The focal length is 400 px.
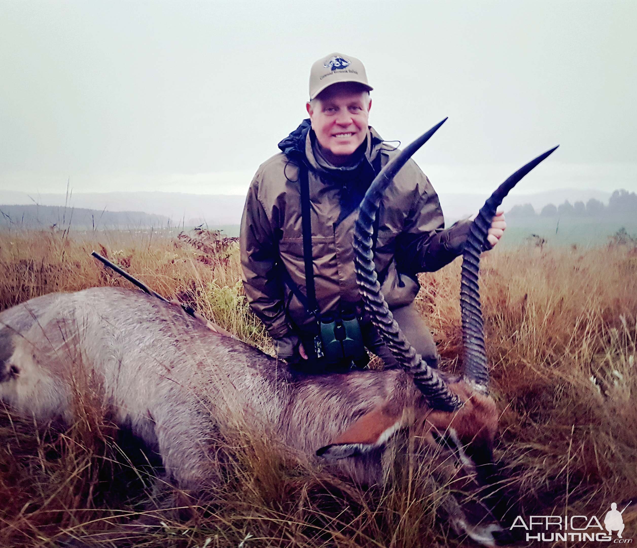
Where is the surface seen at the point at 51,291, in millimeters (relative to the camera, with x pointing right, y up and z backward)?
(-1882, -121, -2811)

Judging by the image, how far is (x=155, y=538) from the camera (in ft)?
6.17

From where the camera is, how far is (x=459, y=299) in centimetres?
312

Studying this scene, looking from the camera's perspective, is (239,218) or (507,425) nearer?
(507,425)

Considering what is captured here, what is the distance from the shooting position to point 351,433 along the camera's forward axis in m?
1.86

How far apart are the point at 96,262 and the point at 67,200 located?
0.50m

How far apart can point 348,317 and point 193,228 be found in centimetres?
136

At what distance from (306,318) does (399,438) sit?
1.01 meters

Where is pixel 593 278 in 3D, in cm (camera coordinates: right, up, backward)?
(184, -3, -267)

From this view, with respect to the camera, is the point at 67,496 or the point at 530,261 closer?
the point at 67,496

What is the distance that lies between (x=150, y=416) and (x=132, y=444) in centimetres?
19

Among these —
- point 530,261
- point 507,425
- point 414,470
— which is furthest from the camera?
point 530,261

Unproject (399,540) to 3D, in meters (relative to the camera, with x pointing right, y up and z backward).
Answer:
(0.35, -1.15, -1.73)

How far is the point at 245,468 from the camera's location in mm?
2049

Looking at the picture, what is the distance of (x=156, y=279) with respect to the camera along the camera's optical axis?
10.5 feet

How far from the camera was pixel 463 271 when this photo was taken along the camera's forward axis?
2023mm

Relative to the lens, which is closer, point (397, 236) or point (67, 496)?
point (67, 496)

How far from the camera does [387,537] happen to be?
68.7 inches

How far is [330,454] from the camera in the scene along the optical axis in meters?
1.76

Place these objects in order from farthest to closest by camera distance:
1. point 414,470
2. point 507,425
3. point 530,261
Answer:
point 530,261
point 507,425
point 414,470

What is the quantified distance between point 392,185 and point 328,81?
2.26 feet

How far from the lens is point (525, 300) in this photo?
9.29ft

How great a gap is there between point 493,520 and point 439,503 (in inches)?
10.3
